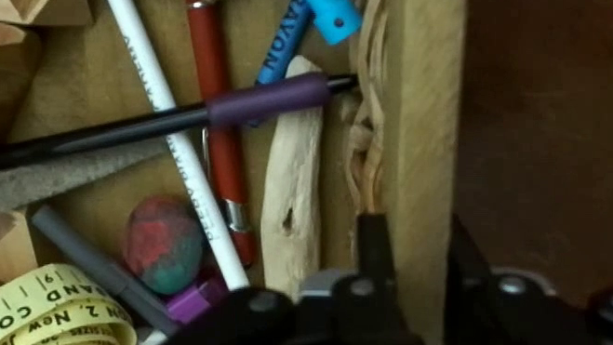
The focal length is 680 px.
Q: Work out how far pixel (x=531, y=35) is from the camera's viewpoint. I need it in cm.
A: About 23.9cm
Q: Tell me how far it is between pixel (x=516, y=186) and pixel (x=522, y=324). I need it in cm.
A: About 15.1cm
Q: Can you tell if pixel (x=406, y=263) is closer to the camera than pixel (x=106, y=89)?
A: Yep
Q: Along the viewing direction, how far away is pixel (x=522, y=324) (cm)?
A: About 11.3cm
Q: Taking 10cm as the threshold, is pixel (x=85, y=252) beyond it from the camera?
A: Yep
